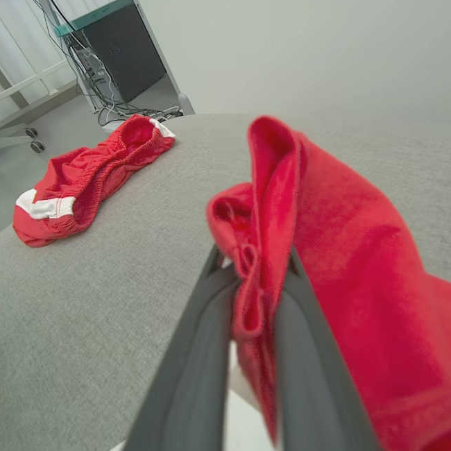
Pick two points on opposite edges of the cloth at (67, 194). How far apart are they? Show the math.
Actual size ≈ 20.8 cm
Endpoints: (21, 239), (147, 118)
Size in pixels = √((147 - 21)² + (239 - 118)²) = 175 px
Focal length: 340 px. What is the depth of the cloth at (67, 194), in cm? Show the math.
Depth = focal length × actual size / size in pixels = 340 × 20.8 / 175 = 40.4 cm
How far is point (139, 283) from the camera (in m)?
0.258
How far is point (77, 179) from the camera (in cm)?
37.9
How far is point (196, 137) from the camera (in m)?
0.463
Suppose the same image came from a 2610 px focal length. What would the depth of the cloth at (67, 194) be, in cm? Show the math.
Depth = focal length × actual size / size in pixels = 2610 × 20.8 / 175 = 310.2 cm
